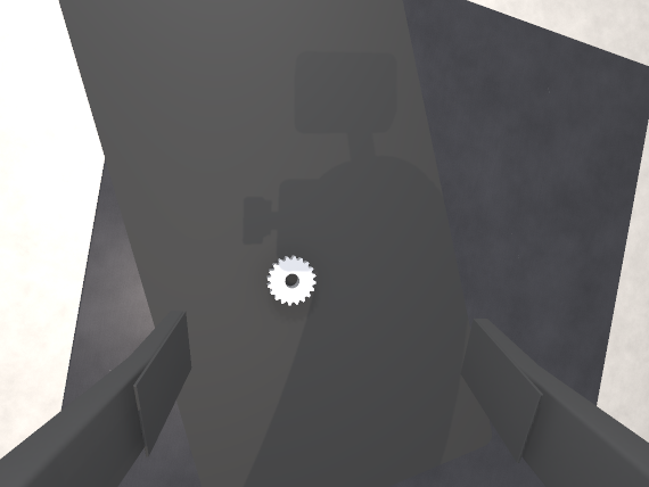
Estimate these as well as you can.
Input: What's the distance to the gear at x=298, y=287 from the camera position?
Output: Maybe 11.3 inches.
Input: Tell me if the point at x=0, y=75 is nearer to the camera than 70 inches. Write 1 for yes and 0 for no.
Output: 1
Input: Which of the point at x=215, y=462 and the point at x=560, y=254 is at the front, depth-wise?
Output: It's the point at x=215, y=462.
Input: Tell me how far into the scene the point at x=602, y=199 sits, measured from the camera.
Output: I'd estimate 15.0 inches.
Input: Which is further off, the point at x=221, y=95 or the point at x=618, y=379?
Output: the point at x=618, y=379
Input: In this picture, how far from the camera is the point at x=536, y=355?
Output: Somewhere near 14.6 inches.
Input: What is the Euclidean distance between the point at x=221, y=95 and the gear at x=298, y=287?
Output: I get 7.2 inches.
